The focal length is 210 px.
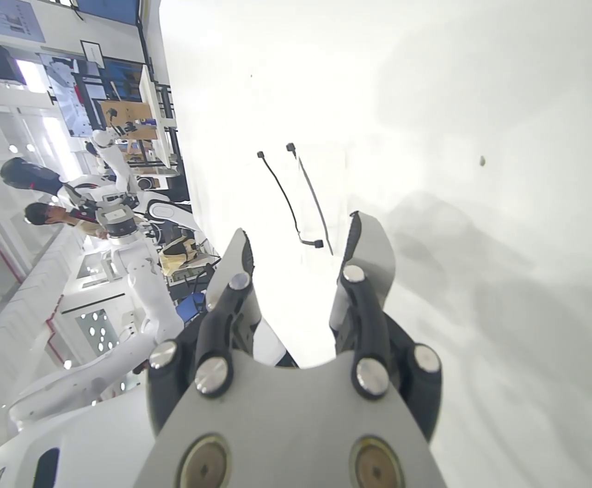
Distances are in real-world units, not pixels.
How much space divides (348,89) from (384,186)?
0.068m

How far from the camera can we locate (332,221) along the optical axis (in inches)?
6.99

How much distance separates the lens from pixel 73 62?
3189 mm

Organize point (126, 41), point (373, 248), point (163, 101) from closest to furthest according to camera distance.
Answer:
point (373, 248) → point (163, 101) → point (126, 41)

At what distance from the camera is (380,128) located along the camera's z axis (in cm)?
12.2

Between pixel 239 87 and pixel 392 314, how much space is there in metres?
0.301

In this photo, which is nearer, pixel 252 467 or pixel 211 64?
pixel 252 467

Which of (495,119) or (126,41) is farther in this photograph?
(126,41)

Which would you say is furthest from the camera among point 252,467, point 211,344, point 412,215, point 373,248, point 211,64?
point 211,64

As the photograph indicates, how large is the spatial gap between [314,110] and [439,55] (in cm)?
9.1

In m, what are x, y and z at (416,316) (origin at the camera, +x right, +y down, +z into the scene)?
(0.067, 0.056, 0.131)

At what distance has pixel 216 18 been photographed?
0.843ft

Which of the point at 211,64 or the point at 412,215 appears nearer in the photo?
the point at 412,215

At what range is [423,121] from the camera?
103mm

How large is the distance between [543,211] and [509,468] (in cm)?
13.4

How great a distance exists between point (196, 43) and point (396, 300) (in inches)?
18.67

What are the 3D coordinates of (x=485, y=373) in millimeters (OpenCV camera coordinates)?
(89, 74, 105)

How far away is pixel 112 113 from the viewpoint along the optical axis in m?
1.454

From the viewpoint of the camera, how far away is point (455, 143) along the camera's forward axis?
0.310 ft

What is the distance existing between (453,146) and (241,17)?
25.3 cm

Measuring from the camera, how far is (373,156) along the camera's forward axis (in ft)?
0.427

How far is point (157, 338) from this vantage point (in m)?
0.696

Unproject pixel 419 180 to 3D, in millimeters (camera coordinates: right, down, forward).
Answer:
(59, -26, 110)
